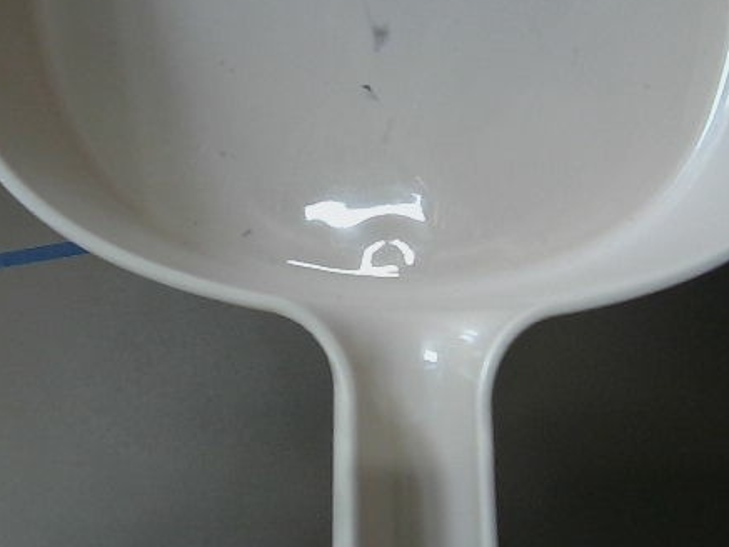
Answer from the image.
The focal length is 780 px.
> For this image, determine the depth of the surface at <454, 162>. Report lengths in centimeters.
20 cm
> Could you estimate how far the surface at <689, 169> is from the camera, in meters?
0.20 m
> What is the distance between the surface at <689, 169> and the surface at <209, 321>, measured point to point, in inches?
14 in
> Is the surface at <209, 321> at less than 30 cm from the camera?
no
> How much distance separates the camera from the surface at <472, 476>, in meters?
0.13 m
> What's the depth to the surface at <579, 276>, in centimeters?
18 cm
